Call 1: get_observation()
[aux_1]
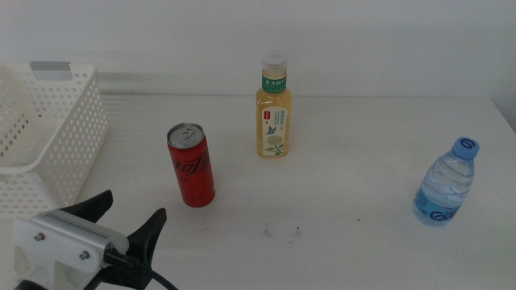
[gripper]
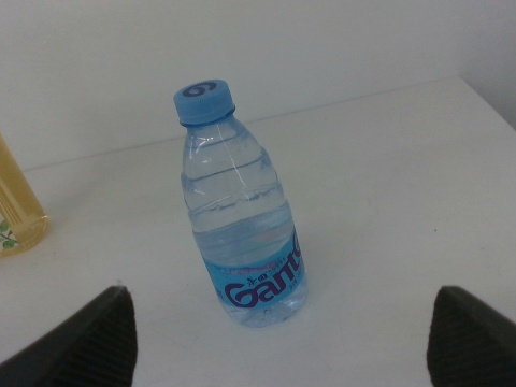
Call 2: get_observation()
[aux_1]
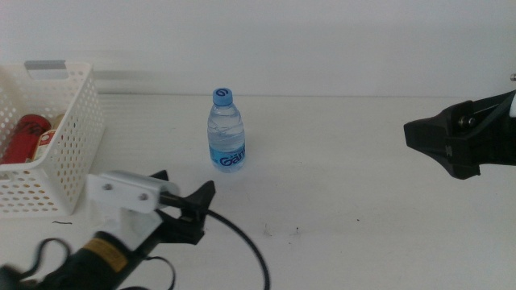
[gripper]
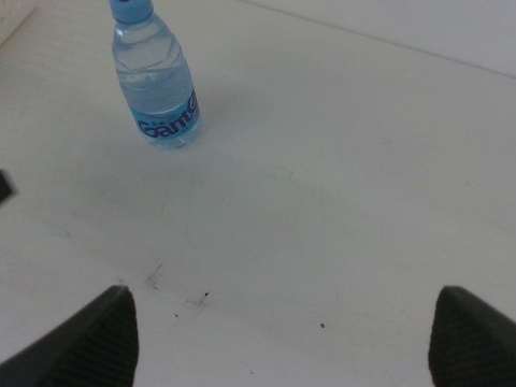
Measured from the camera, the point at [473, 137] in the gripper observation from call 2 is 51.3 centimetres away.
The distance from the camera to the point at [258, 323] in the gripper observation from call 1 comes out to 32.3 centimetres.
